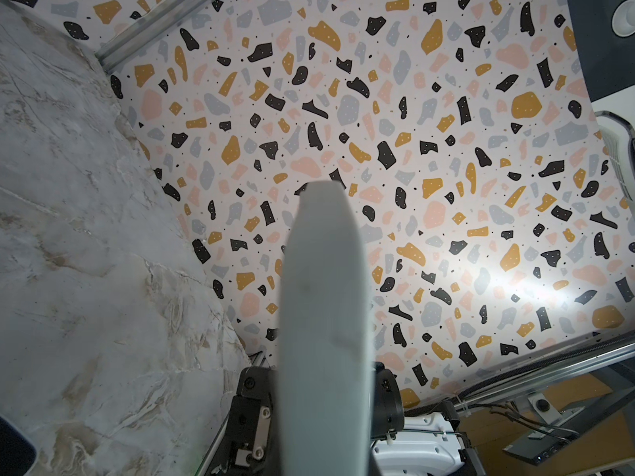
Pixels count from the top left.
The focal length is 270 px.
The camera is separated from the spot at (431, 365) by 26.0 inches.
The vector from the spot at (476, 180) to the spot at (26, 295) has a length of 30.7 inches.
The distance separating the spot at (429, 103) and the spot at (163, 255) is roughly 24.7 inches.
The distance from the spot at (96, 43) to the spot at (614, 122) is 101.9 inches.
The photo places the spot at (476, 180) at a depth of 24.5 inches.
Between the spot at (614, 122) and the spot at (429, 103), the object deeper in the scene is the spot at (614, 122).
